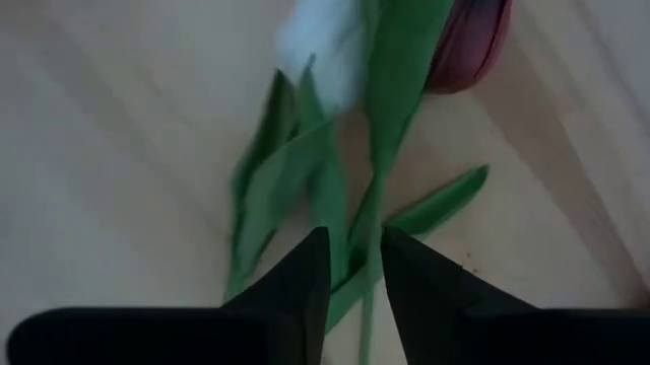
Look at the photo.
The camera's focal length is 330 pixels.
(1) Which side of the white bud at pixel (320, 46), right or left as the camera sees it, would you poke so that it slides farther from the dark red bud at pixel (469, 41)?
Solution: right
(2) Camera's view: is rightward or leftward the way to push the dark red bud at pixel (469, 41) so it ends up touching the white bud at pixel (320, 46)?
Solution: leftward
